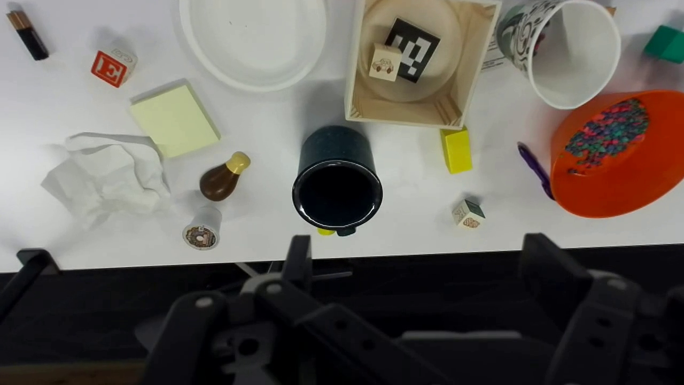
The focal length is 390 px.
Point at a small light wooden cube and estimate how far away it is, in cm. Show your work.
Location: (385, 62)
Edges: (381, 79), (388, 46)
Span in pixels = √((388 - 381)² + (79 - 46)²) = 34 px
Physical span ≈ 3.4 cm
Depth = focal length · physical span / span in pixels = 390 · 3.4 / 34 = 39.0 cm
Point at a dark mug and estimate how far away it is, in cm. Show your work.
Location: (336, 182)
Edges: (329, 229), (352, 128)
Span in pixels = √((352 - 329)² + (229 - 128)²) = 104 px
Physical span ≈ 12.9 cm
Depth = focal length · physical span / span in pixels = 390 · 12.9 / 104 = 48.4 cm
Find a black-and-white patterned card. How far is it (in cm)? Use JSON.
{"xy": [416, 51], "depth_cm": 43.5}
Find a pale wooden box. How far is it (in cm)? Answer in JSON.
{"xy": [406, 113], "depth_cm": 45.2}
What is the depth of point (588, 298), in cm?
10.3
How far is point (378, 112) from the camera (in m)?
0.442
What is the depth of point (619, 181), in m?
0.528
